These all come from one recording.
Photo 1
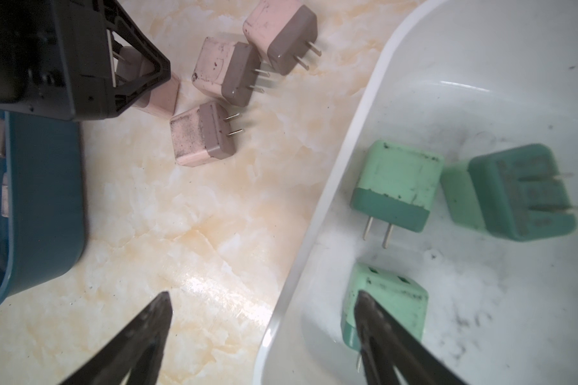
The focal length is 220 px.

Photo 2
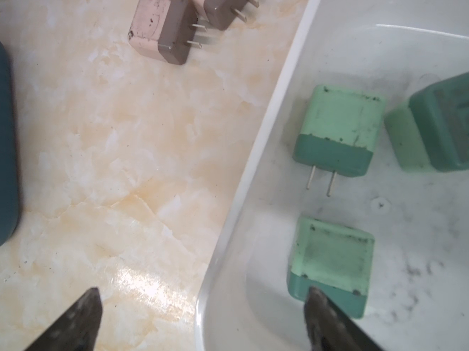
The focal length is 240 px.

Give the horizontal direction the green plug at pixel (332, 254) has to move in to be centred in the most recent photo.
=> left
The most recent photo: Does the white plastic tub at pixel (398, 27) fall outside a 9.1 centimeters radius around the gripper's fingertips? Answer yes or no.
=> yes
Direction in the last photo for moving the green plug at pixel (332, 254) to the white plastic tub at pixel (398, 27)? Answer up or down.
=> up
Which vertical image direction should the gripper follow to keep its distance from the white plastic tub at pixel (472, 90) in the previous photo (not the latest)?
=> down
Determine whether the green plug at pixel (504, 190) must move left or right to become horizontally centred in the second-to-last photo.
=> left
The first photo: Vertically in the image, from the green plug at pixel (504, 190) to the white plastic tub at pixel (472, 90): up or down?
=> up
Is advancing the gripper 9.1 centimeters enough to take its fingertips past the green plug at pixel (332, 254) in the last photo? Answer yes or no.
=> yes
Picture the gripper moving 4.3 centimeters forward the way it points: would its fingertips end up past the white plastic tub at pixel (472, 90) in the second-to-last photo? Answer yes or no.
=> no
